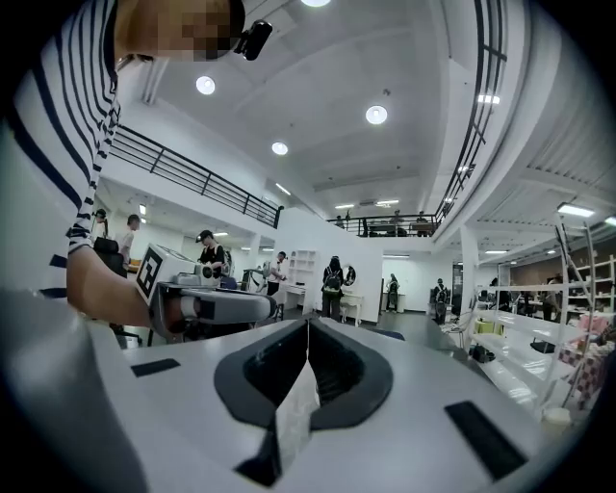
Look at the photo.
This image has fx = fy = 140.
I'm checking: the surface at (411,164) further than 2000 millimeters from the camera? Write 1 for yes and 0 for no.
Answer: 1
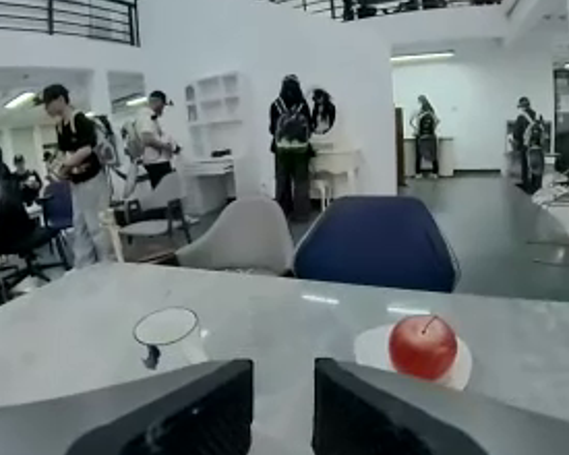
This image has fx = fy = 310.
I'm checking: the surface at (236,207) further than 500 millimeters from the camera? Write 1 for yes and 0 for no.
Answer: 1
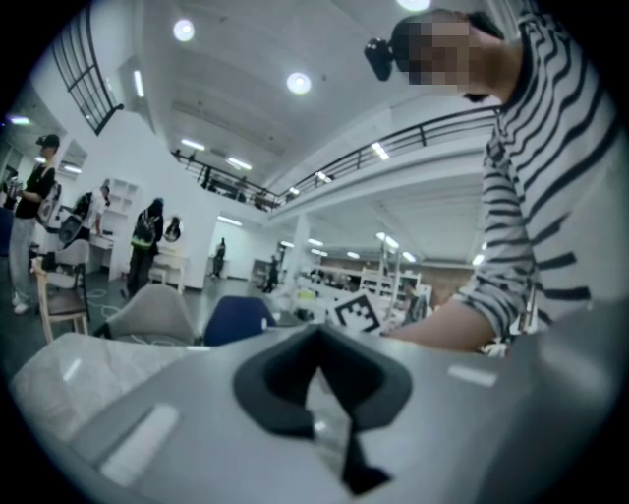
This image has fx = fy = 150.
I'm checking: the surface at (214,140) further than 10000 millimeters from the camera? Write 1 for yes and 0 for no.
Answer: 0
